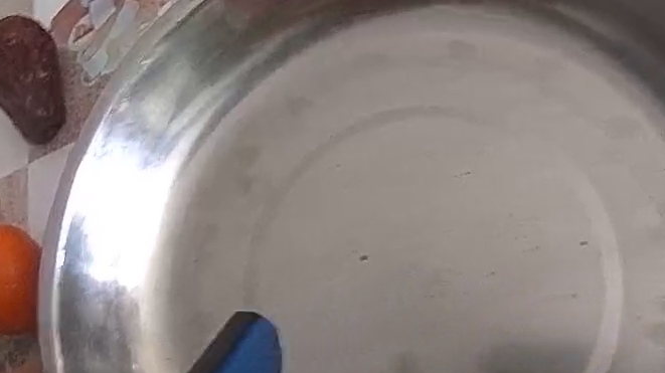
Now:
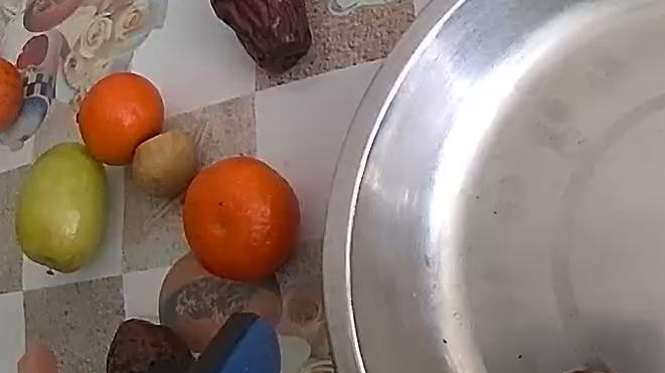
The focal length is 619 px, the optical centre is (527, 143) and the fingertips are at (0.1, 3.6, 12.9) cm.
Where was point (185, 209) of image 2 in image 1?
out of view
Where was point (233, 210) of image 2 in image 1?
out of view
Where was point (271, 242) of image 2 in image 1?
[21, 299]
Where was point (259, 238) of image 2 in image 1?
[9, 296]
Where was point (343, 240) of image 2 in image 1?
[50, 301]
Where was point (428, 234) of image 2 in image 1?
[136, 286]
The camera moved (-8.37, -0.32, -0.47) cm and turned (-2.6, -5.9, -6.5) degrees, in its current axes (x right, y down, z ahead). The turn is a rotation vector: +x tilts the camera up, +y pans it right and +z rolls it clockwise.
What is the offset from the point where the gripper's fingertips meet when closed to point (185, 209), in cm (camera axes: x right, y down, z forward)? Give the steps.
Match in image 1: out of view, so can't triangulate
Depth: about 17.7 cm
Right of the camera: about -11.0 cm
Down from the camera: about 2.1 cm
Offset = (right, down, depth) - fingertips = (-11.0, 2.1, 17.7) - (0.1, 3.6, 12.9) = (-11.1, -1.5, 4.8) cm
Is that point where the fingertips would close? no
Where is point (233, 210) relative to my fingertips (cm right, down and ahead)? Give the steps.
Match in image 1: out of view, so can't triangulate
Depth: about 17.4 cm
Right of the camera: about -9.0 cm
Down from the camera: about 2.1 cm
Offset = (right, down, depth) - fingertips = (-9.0, 2.1, 17.4) - (0.1, 3.6, 12.9) = (-9.1, -1.5, 4.5) cm
Is that point where the fingertips would close? no
